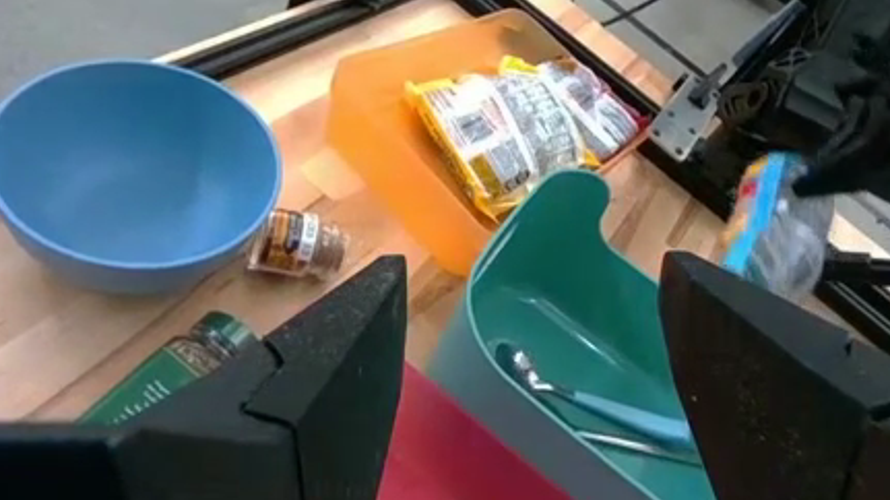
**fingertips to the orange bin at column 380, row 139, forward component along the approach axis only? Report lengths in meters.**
0.374

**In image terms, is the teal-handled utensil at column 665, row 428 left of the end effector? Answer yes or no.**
No

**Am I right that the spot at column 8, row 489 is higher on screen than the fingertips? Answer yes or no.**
No

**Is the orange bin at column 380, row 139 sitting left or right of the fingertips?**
left

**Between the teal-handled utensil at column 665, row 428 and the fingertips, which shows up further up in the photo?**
The fingertips

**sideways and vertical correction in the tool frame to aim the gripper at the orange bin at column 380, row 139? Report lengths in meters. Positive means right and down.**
-0.082, 0.096

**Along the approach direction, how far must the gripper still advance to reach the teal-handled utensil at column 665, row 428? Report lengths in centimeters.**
28.3

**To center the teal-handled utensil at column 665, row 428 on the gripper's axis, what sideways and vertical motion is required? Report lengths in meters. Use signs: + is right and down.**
0.123, 0.282

